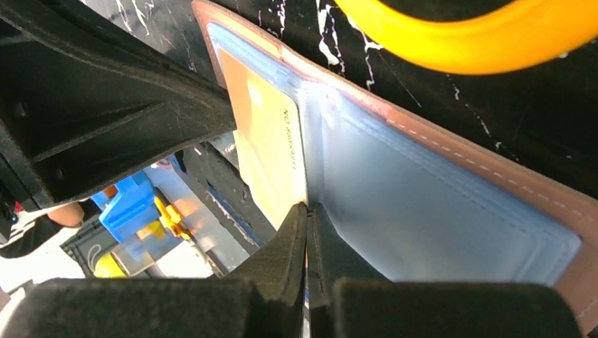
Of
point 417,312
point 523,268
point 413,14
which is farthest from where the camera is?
point 523,268

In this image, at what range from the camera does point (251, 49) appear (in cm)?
13.1

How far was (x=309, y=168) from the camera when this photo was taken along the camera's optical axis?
0.430ft

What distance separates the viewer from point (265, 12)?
0.404 feet

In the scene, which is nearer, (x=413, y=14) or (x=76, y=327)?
(x=76, y=327)

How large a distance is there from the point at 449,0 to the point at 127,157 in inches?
5.75

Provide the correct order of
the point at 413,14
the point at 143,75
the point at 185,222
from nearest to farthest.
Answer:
the point at 413,14, the point at 143,75, the point at 185,222

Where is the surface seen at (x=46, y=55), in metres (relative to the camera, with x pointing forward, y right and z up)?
(0.125, -0.080, 0.036)

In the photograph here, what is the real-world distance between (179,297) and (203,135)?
5.68 inches

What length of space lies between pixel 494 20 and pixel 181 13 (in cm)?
16.2

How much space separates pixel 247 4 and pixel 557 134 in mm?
100

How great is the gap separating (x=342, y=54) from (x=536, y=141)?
0.053 metres

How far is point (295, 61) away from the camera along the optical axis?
0.383 feet

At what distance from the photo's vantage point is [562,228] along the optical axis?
0.071 metres

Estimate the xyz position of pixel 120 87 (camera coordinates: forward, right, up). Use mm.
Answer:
(143, -64, 30)

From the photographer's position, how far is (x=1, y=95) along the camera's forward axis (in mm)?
120

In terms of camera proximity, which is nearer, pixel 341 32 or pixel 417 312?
pixel 417 312

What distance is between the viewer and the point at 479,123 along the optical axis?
0.082 meters

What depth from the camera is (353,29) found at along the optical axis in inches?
3.80

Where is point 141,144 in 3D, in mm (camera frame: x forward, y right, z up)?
(163, -65, 10)

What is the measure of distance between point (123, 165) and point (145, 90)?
0.034m

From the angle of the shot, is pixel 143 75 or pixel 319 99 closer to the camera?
pixel 319 99

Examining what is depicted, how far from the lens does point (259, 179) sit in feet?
0.586
